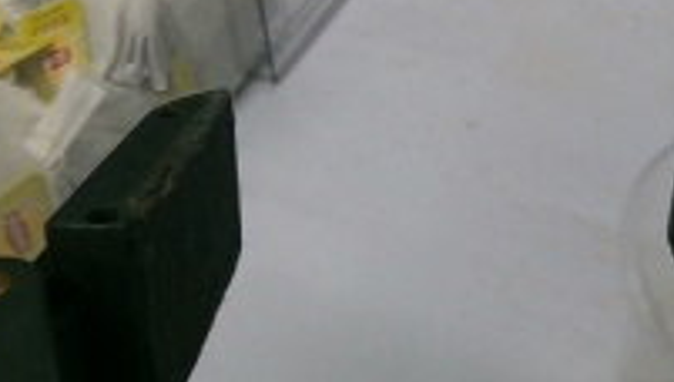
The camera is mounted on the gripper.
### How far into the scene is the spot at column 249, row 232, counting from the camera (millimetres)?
Around 242mm

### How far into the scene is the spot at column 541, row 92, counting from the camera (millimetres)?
Around 271mm

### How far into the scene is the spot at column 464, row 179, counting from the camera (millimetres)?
Around 248mm

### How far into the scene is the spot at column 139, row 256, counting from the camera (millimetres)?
Around 70mm

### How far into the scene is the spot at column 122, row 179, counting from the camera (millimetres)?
Around 78mm

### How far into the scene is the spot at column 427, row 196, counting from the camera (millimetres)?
Around 245mm

